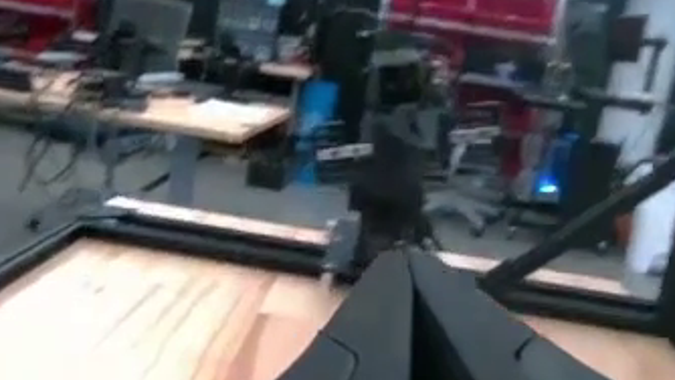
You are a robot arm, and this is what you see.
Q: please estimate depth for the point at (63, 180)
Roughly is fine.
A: That's 316 cm.
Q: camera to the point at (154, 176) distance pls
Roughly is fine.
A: Looks like 336 cm.
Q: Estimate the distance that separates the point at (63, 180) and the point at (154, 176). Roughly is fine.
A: Straight line: 43 cm.
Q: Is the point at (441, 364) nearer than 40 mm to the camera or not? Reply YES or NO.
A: NO.
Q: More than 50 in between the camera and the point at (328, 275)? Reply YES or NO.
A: NO.
